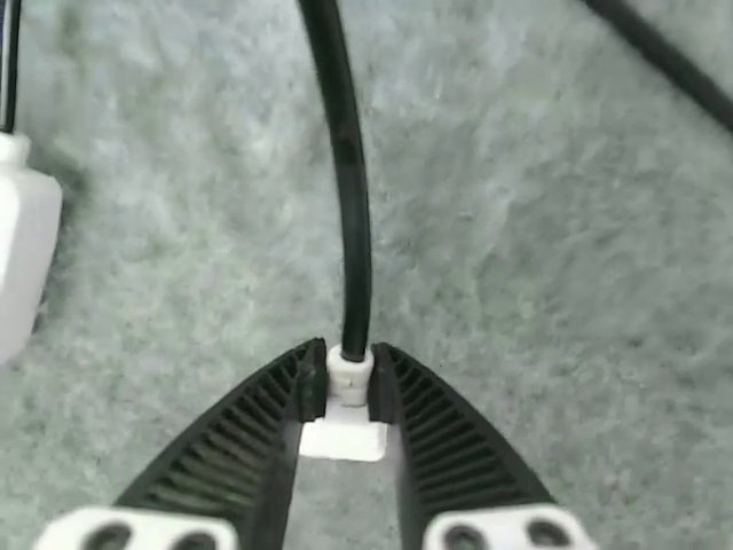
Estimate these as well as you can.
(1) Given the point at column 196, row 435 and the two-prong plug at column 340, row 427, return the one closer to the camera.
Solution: That's the point at column 196, row 435.
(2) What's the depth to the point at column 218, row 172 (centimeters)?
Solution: The point at column 218, row 172 sits about 13.1 cm away.
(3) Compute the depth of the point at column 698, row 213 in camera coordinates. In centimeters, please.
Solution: It's 13.2 cm away.
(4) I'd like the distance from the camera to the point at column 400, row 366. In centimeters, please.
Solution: That's 12.0 cm.
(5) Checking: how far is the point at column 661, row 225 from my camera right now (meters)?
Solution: I'd say 0.133 m.
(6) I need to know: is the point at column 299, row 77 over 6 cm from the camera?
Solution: Yes
